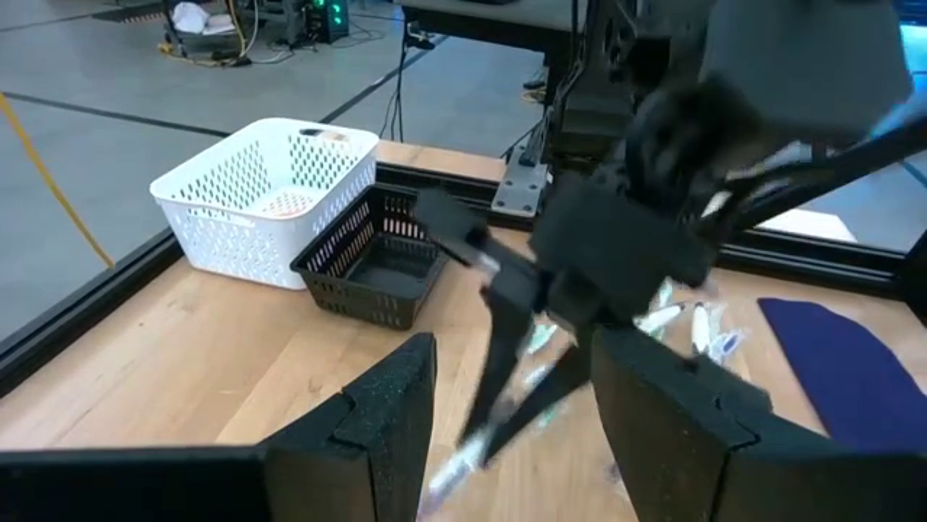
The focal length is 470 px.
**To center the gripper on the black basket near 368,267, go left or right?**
left

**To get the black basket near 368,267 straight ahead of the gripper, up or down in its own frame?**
down

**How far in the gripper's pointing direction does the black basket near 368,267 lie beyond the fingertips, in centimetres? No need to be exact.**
34

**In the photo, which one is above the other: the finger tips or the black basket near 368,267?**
the black basket near 368,267

